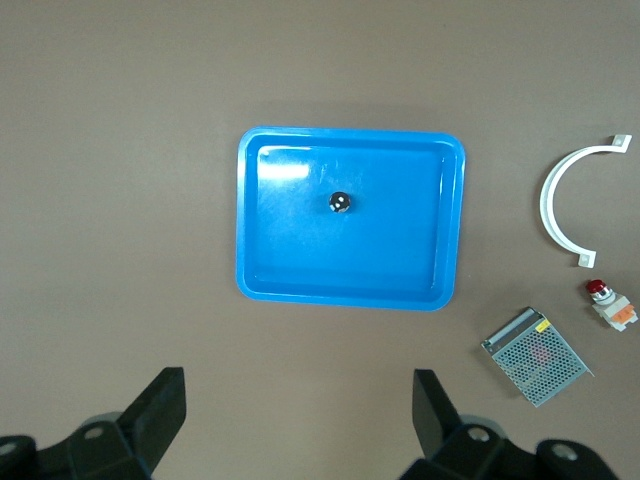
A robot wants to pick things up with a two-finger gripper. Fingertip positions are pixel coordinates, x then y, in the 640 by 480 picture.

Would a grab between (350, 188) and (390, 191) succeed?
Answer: No

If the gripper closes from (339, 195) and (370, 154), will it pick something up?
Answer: No

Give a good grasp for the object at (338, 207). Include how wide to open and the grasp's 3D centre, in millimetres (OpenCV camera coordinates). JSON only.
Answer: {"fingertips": [[328, 189], [350, 214]], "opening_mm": 50, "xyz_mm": [25, -64, 586]}

